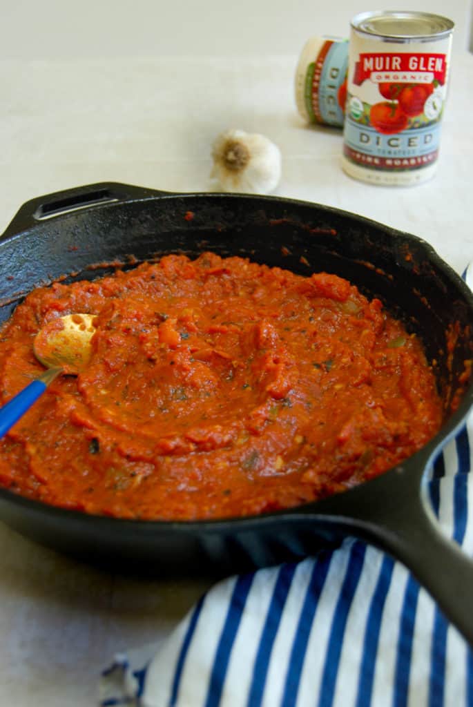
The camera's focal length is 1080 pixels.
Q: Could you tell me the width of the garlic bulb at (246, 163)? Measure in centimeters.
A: 5.6 centimeters.
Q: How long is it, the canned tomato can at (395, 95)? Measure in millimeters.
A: 124 millimeters.
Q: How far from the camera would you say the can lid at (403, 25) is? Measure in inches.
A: 30.7 inches.
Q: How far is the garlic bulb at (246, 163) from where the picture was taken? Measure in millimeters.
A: 813 millimeters.
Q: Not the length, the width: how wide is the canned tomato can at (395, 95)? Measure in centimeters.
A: 7.0 centimeters.
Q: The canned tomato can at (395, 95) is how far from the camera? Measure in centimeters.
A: 77.2 centimeters.
